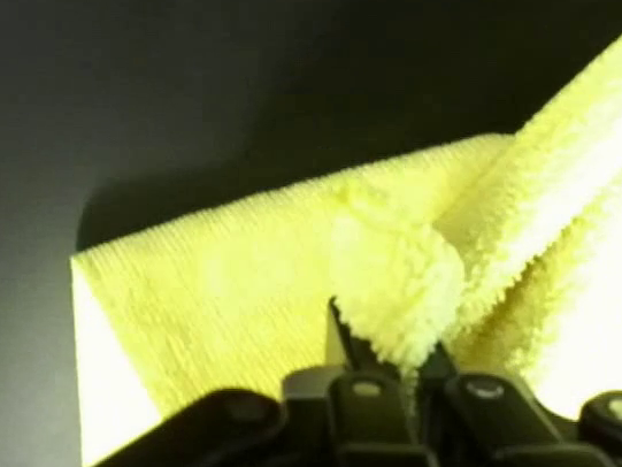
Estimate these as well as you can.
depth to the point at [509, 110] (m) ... 0.23
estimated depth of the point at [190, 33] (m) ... 0.21
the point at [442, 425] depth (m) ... 0.14
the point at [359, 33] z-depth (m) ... 0.22
